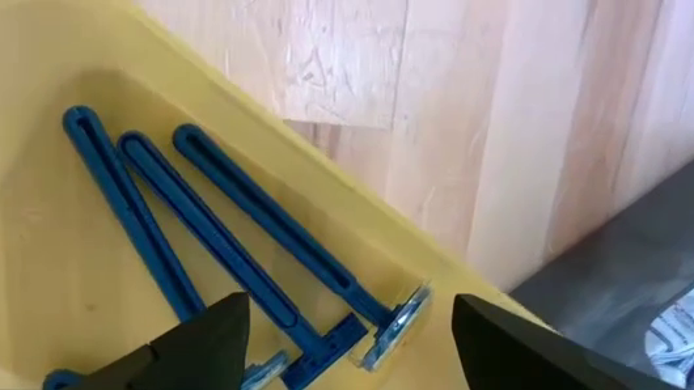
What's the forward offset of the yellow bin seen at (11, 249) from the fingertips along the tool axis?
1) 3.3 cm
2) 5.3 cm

1

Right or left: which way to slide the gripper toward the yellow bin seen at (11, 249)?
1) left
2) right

1

